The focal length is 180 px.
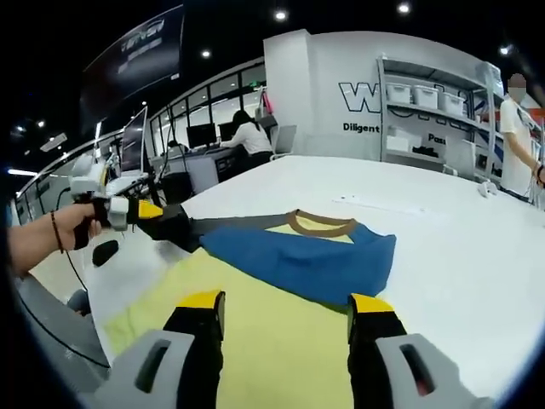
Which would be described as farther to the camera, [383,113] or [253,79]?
[253,79]

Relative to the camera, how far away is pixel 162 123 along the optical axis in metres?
4.259

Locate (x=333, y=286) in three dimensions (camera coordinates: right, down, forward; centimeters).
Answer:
(6.3, 9.3, 20.7)

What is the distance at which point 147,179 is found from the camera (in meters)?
0.491

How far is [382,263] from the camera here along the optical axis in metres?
0.216

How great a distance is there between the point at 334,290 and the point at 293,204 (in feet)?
0.910

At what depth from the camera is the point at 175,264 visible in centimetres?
26.8

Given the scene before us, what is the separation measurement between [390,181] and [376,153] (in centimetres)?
201.2

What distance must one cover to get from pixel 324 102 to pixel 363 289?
2659mm

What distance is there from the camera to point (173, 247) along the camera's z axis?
1.048 feet

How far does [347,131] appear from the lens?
2270 millimetres

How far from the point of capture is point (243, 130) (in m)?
1.887

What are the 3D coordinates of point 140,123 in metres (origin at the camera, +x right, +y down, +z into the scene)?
(-0.486, -0.307, 0.411)

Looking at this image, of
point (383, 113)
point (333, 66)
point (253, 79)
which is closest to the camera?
point (383, 113)

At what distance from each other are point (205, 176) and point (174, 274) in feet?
6.781

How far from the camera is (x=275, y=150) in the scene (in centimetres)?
232.6

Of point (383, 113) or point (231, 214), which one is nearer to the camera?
point (231, 214)
